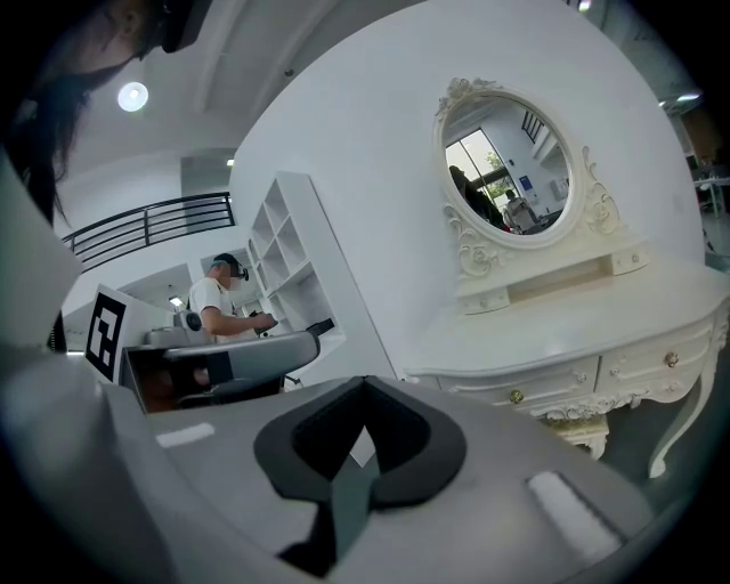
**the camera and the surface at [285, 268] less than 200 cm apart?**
yes

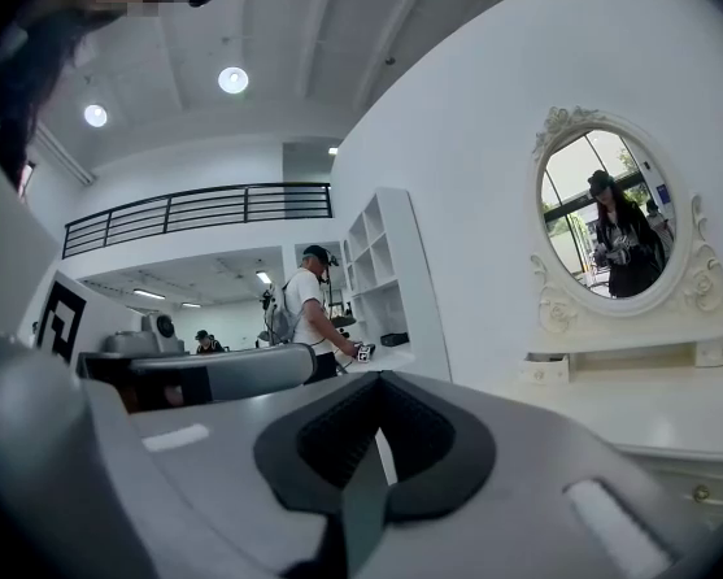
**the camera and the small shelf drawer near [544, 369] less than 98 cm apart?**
yes

